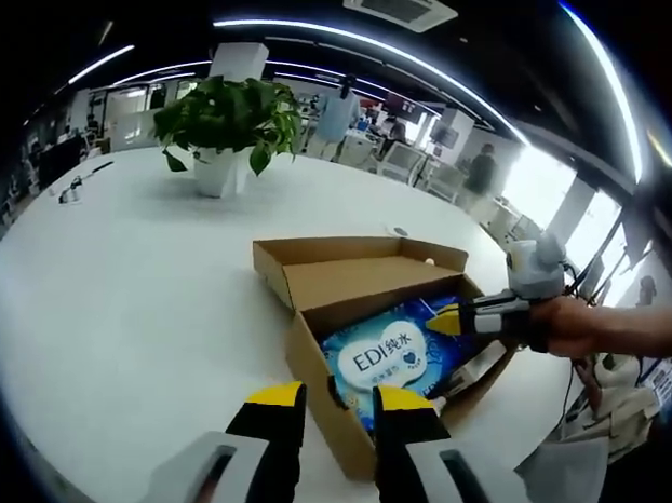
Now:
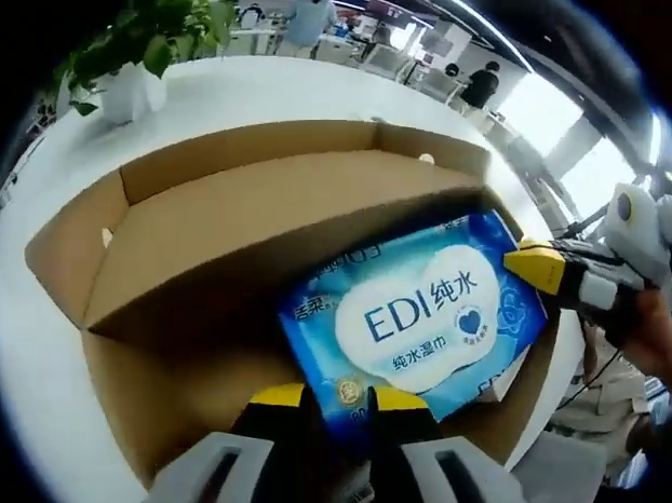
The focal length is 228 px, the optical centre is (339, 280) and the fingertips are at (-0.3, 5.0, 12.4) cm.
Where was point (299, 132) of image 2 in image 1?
[353, 244]
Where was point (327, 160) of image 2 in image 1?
[368, 263]
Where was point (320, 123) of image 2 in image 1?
[365, 239]
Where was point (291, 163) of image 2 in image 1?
[344, 264]
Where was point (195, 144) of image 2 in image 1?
[284, 243]
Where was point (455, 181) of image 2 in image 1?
[445, 274]
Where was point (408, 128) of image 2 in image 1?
[419, 242]
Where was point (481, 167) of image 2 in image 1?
[462, 264]
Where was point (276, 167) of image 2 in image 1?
[333, 266]
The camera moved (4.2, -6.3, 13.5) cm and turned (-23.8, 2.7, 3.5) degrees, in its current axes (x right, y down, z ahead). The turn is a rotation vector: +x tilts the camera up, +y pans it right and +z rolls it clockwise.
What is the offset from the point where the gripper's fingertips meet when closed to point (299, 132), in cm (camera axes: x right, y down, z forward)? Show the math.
In image 1: (353, 244)
Lens distortion: too large to triangulate
Estimated depth ~ 19.2 cm
Right of the camera ~ -4.0 cm
Down from the camera ~ -14.9 cm
From the fingertips = (right, down, depth) - fingertips = (-4.0, -14.9, 19.2) - (-0.3, 5.0, 12.4) = (-3.7, -19.9, 6.8) cm
Between the fingers? no
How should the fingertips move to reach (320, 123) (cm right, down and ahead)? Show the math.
In image 1: (365, 239)
Lens distortion: too large to triangulate
Estimated depth ~ 19.8 cm
Right of the camera ~ -2.1 cm
Down from the camera ~ -16.5 cm
From the fingertips = (right, down, depth) - fingertips = (-2.1, -16.5, 19.8) - (-0.3, 5.0, 12.4) = (-1.8, -21.5, 7.4) cm
Between the fingers? no
